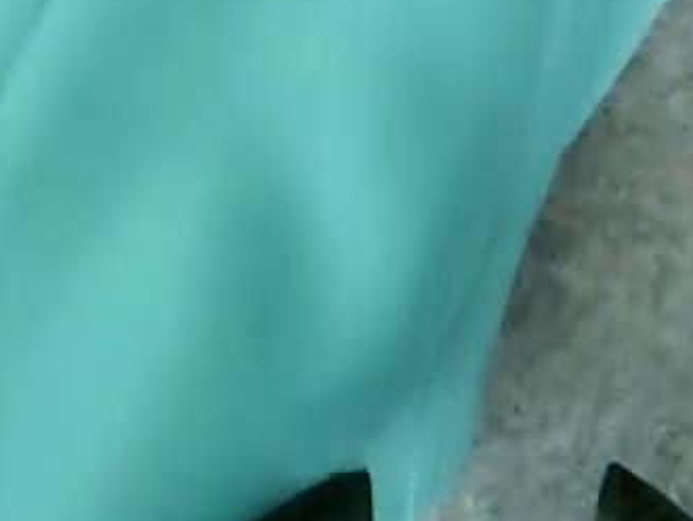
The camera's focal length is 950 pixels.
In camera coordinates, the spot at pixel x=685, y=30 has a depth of 12.2 centimetres.
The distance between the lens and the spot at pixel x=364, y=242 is 12.7 centimetres.
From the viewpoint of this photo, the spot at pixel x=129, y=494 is 14.1 centimetres away.
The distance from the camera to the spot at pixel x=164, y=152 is 13.1 centimetres.
